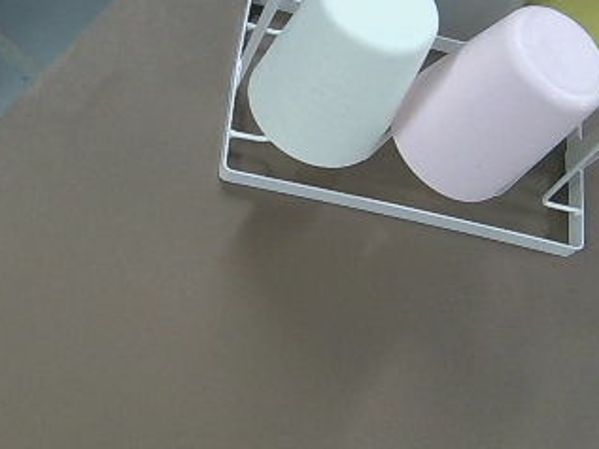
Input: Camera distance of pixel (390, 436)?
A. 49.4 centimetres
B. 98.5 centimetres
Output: A
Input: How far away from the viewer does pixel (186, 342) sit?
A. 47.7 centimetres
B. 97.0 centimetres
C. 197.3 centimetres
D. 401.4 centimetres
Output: A
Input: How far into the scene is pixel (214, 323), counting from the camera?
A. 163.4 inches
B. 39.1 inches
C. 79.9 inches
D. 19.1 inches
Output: D
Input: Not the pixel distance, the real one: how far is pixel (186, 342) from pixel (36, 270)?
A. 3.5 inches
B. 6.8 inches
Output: A
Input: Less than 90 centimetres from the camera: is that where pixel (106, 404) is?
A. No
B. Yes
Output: B
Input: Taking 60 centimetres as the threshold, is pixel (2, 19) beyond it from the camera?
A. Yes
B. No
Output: A
